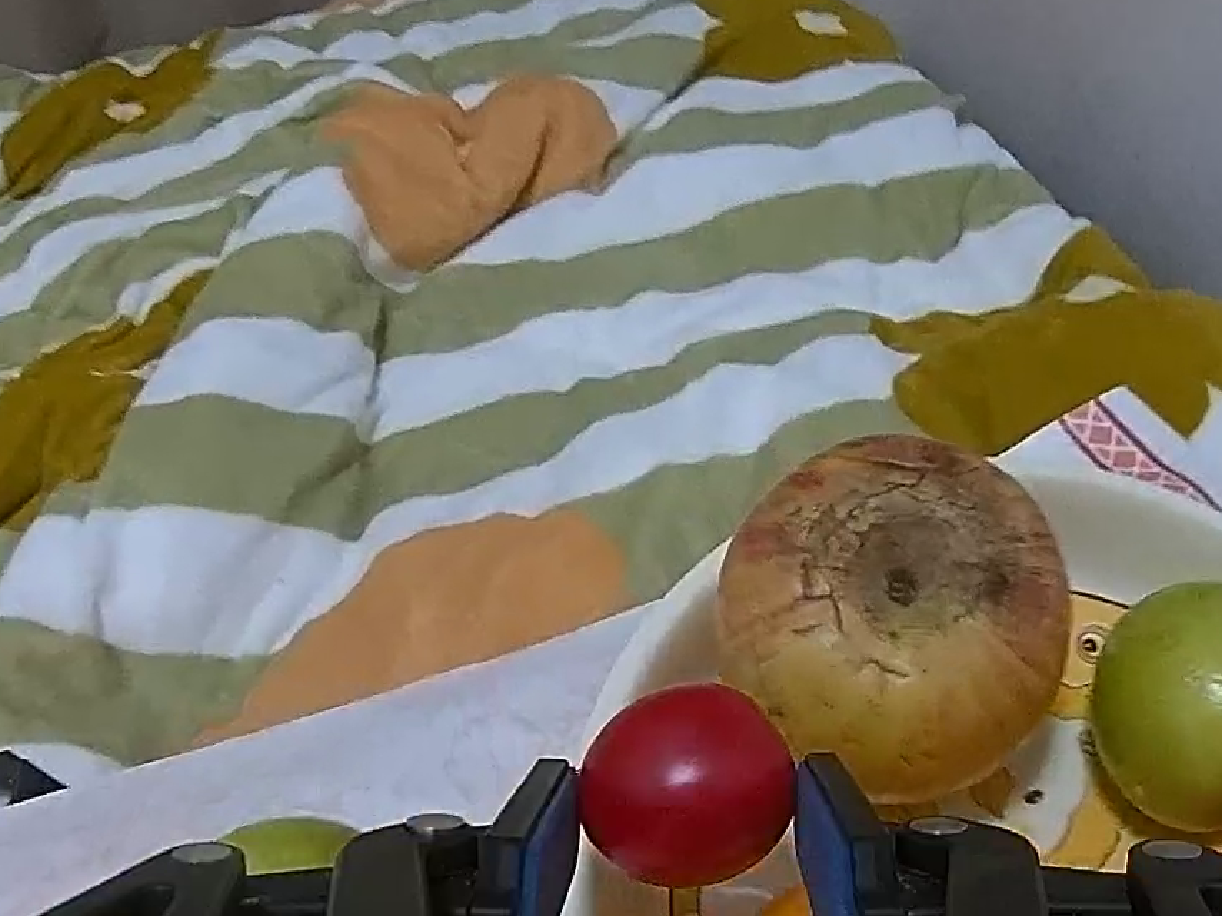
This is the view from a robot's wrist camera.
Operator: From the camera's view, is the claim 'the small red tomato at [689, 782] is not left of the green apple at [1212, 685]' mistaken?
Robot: yes
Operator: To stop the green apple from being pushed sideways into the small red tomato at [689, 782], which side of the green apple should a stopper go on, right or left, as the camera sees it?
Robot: left
